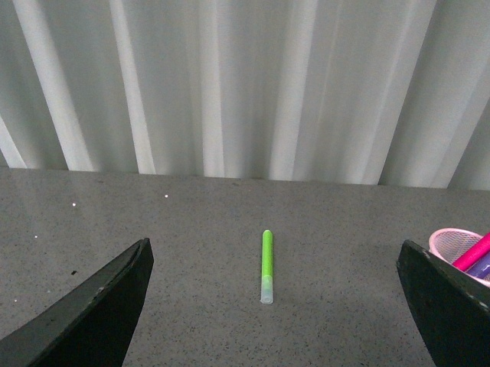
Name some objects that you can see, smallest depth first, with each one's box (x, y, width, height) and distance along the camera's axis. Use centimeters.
- pink marker: [452, 233, 38, 38], 33.3 cm
- purple marker: [466, 252, 24, 27], 33.8 cm
- pink basket: [429, 228, 61, 59], 39.7 cm
- green marker: [260, 230, 13, 74], 41.2 cm
- white curtain: [0, 0, 490, 190], 57.9 cm

